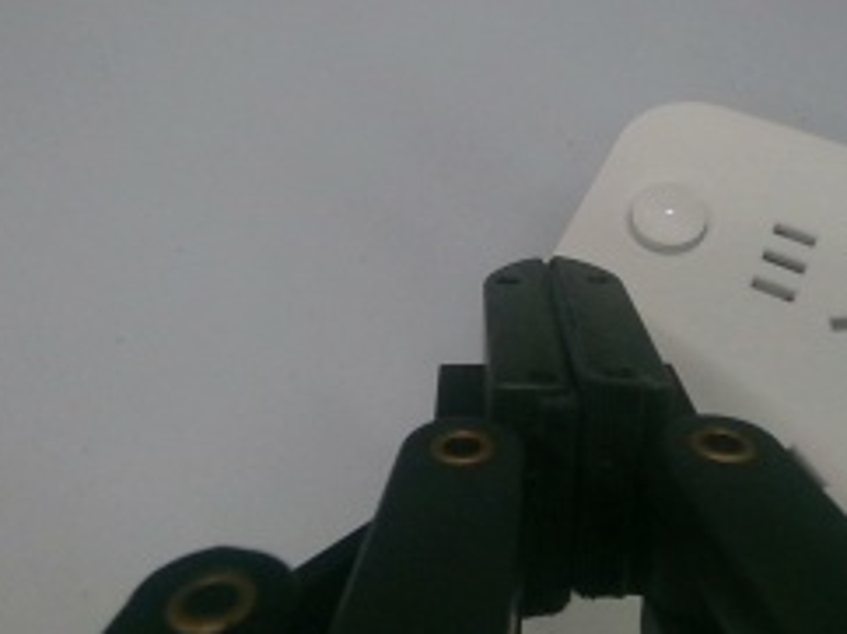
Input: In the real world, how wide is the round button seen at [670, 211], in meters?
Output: 0.014 meters
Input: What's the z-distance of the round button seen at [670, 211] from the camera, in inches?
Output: 5.7 inches
